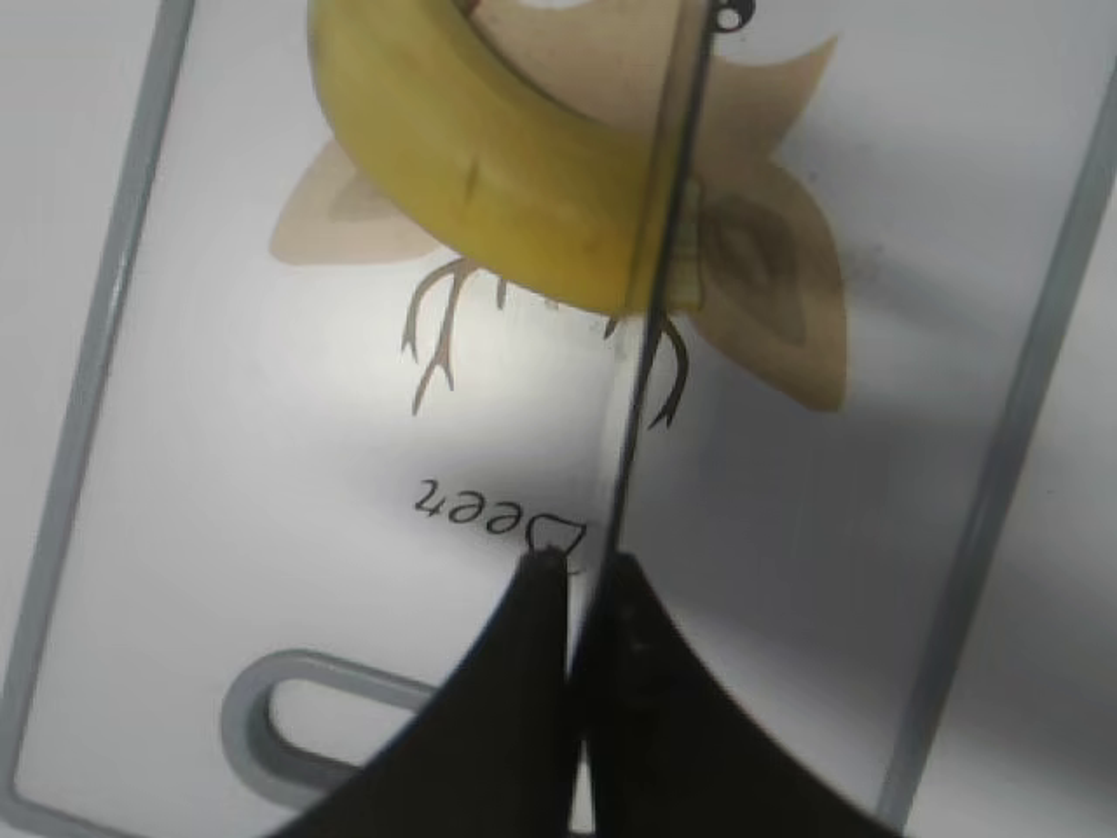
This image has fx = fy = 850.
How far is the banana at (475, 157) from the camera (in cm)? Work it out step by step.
Real size ≈ 3.5 cm
Edge pixels: (426, 229), (526, 83)
Size in the image = √((526 - 426)² + (229 - 83)²) = 177 px
Depth = focal length × real size / size in the image = 850 × 3.5 / 177 = 16.8 cm
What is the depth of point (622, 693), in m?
0.08
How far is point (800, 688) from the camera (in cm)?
20.5
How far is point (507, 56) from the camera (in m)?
0.19
